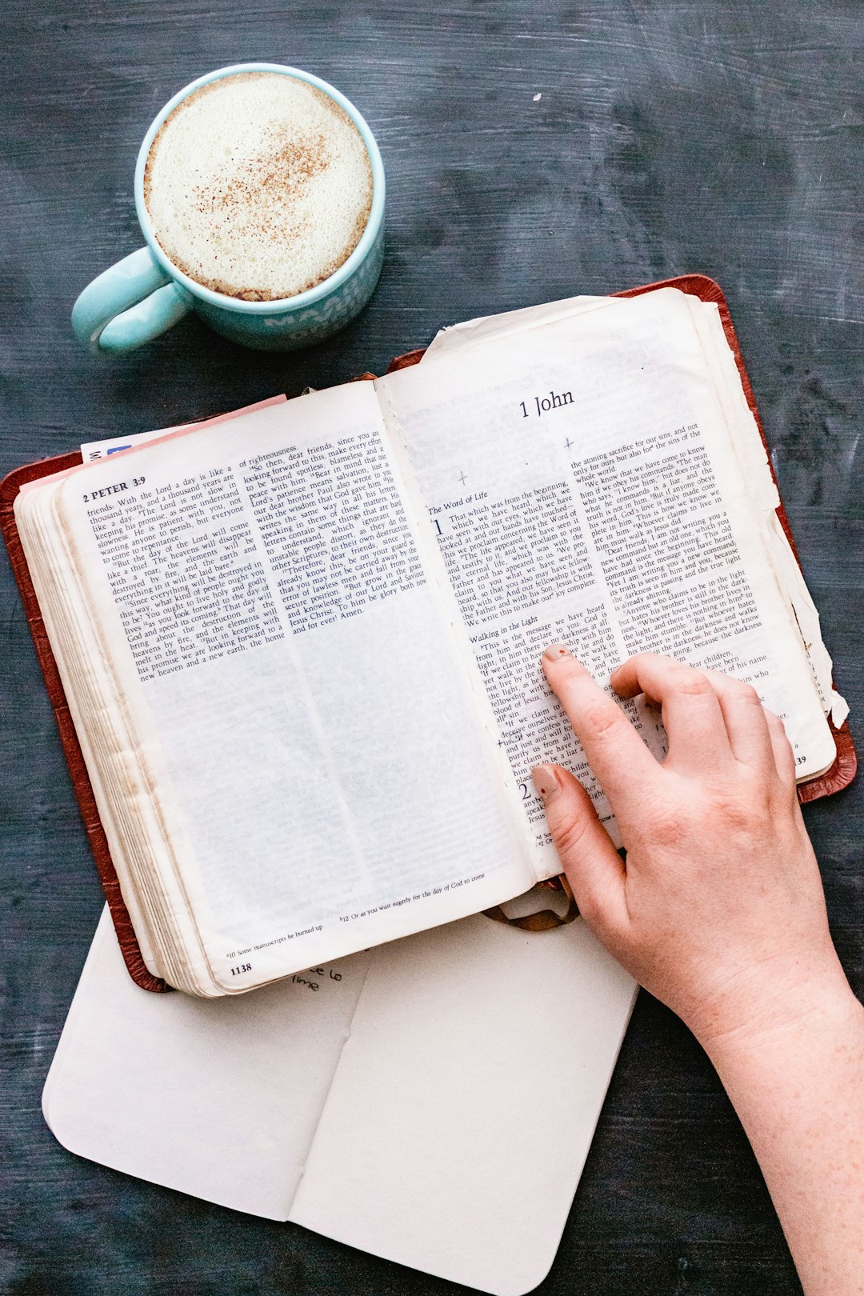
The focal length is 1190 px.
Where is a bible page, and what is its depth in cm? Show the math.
Position in the image: (290, 690)
Opposite edges: (213, 430), (363, 944)
Size in the image = √((363 − 213)² + (944 − 430)²) = 535 px
Actual size ≈ 20.7 cm
Distance from the camera = focal length × actual size / size in the image = 1190 × 20.7 / 535 = 46.0 cm
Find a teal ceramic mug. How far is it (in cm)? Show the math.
Position in the image: (238, 320)
Opposite edges: (73, 328), (381, 209)
Size in the image = √((381 − 73)² + (328 − 209)²) = 330 px
Actual size ≈ 11.6 cm
Distance from the camera = focal length × actual size / size in the image = 1190 × 11.6 / 330 = 41.8 cm
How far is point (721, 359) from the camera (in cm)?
47.7
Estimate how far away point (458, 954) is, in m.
0.479
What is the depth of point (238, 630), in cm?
46.1
